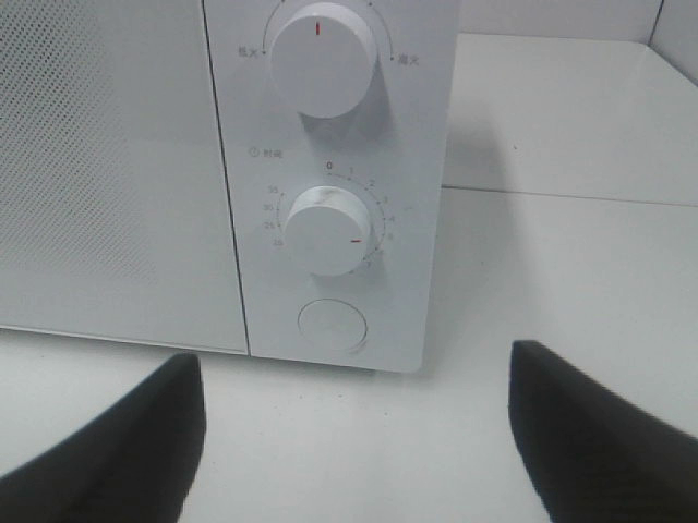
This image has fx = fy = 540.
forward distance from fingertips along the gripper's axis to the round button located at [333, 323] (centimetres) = 14
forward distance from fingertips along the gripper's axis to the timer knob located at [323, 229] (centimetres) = 11
